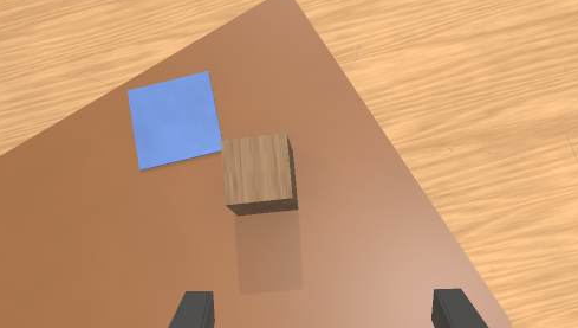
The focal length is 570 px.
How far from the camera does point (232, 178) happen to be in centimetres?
38.2

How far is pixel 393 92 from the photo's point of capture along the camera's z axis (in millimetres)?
435

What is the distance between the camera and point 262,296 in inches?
15.93

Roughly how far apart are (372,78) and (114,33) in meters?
0.215

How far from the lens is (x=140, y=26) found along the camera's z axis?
471 millimetres

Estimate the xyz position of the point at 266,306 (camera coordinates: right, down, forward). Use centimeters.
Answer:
(-1.6, 10.1, 40.3)

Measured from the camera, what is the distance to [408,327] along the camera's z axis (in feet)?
1.278

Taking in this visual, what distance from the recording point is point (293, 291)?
1.323ft

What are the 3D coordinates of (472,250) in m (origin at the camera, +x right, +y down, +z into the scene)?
(0.129, 0.061, 0.401)

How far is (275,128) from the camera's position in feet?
1.426

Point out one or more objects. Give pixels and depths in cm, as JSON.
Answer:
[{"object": "tile", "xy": [175, 121], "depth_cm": 44.2}, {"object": "cube", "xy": [259, 174], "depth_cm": 38.0}]

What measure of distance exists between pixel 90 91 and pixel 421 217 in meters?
0.277

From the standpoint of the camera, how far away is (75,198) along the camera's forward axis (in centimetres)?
43.7
